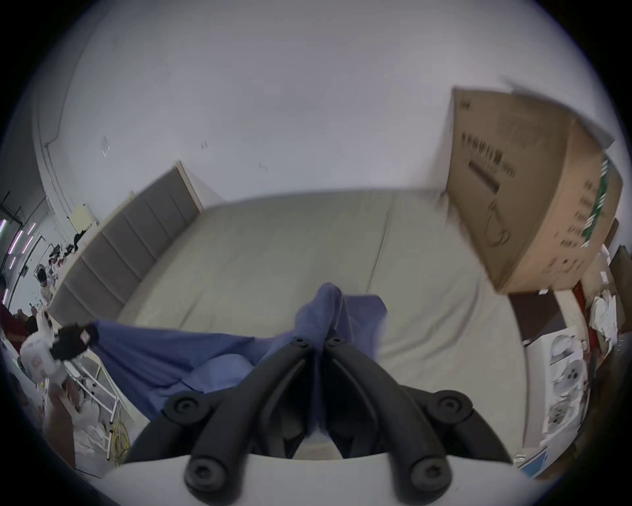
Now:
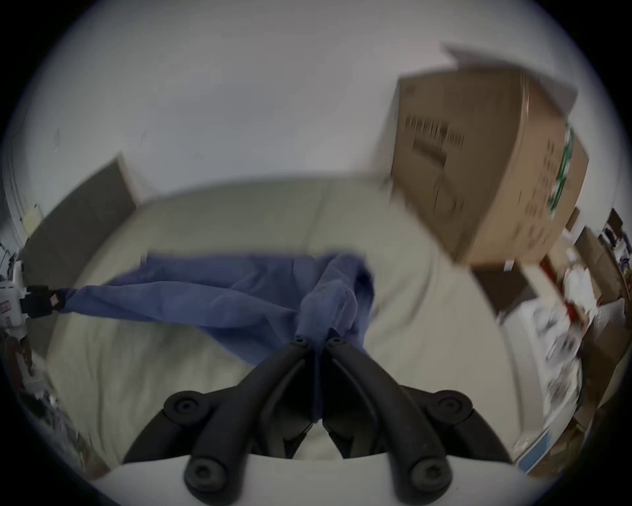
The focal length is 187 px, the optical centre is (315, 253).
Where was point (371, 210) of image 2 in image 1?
[429, 231]
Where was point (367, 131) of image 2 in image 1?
[424, 147]
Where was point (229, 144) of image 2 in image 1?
[293, 157]
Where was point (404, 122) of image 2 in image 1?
[459, 141]
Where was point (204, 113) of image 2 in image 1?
[266, 128]
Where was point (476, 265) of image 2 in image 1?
[513, 293]
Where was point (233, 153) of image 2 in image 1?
[297, 166]
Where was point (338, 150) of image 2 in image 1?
[397, 165]
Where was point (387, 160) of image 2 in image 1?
[443, 175]
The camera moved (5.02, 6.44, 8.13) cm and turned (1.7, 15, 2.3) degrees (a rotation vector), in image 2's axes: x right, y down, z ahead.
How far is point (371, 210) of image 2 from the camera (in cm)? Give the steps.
Match in image 1: (429, 231)
Lens distortion: too large to triangulate
Depth by eye: about 54.4 cm
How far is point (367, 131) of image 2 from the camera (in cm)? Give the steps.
Match in image 1: (424, 147)
Lens distortion: too large to triangulate
Depth by eye: about 67.1 cm
